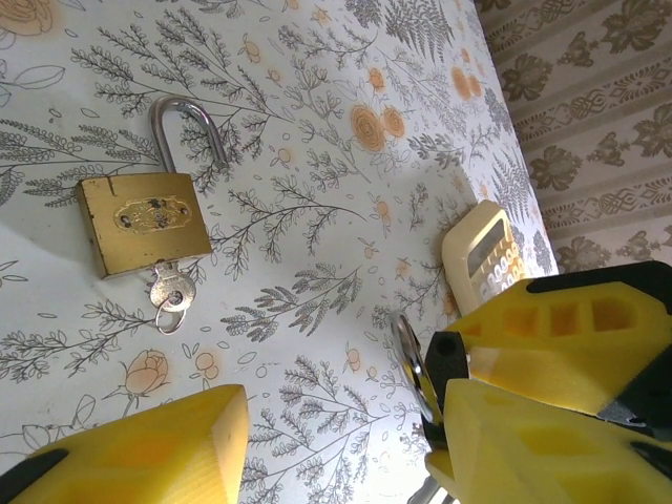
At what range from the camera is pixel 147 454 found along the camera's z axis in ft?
0.24

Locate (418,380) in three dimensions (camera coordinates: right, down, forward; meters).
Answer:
(0.022, 0.037, 0.117)

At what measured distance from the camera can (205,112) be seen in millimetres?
212

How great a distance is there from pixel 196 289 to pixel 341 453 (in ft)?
0.42

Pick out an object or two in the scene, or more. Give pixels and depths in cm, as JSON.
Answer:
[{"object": "brass padlock", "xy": [144, 224], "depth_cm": 16.7}, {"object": "tiny silver key", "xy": [168, 294], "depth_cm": 18.4}]

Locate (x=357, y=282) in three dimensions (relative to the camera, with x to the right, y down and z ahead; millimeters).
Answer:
(12, 20, 276)

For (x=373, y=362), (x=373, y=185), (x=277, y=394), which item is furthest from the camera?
(x=373, y=185)

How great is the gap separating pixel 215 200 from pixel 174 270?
0.145 feet

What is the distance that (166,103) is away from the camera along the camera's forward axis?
197 millimetres

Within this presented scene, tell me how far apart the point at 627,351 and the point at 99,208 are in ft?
0.60

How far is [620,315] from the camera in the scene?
0.11 metres

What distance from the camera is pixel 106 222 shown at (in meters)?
0.16

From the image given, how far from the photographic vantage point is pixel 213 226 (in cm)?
20.9

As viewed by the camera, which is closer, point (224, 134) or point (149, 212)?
point (149, 212)

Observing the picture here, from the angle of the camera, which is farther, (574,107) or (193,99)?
(574,107)

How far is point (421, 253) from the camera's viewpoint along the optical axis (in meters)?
0.34

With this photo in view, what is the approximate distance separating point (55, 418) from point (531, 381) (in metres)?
0.17

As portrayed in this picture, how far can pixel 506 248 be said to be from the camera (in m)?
0.40
